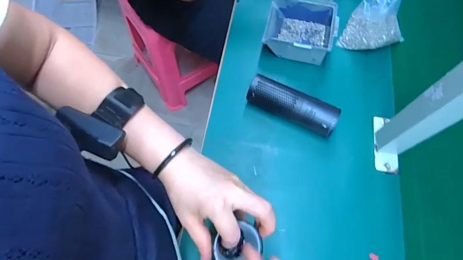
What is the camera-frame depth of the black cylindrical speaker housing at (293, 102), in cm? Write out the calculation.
Opposite edges: (249, 86), (336, 125)
Physical size parallel to the image plane ≈ 17.0 cm
Size in the image = sqrt((336 - 249)^2 + (125 - 86)^2) = 95 px
Focal length ≈ 300 px
Depth = focal length * physical size / size in the image = 300 * 17.0 / 95 = 53.7 cm
